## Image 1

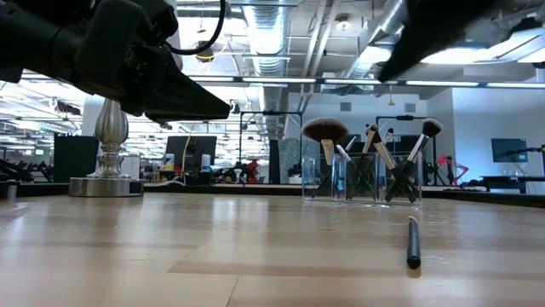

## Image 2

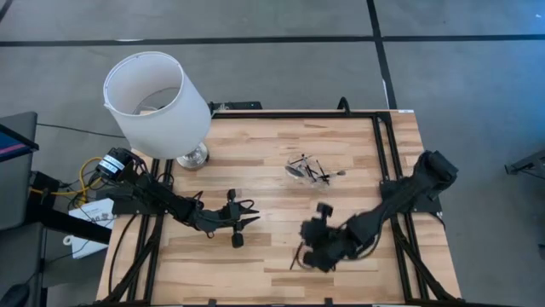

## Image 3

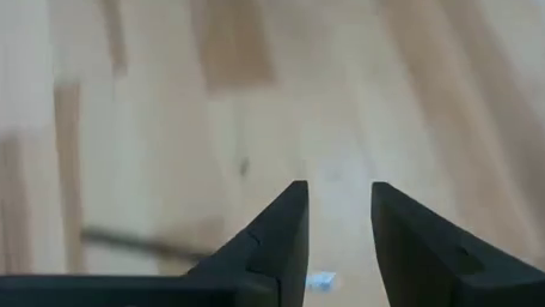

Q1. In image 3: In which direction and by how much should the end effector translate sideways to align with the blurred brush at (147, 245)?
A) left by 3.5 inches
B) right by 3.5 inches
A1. A

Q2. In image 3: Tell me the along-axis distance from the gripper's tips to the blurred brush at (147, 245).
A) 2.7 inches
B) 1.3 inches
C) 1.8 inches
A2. A

